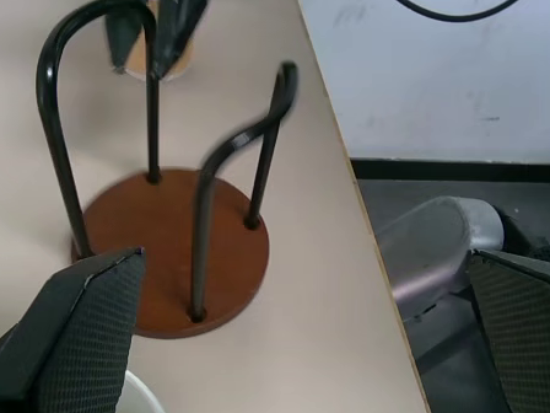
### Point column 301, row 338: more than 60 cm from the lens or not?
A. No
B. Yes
A

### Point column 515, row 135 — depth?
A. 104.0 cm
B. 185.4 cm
A

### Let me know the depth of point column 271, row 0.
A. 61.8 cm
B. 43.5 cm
B

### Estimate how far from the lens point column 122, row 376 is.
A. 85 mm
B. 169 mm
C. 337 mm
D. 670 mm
A

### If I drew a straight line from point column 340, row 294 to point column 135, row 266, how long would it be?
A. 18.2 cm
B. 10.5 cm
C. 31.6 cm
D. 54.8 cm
A

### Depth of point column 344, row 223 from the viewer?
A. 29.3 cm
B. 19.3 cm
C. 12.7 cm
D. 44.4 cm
A

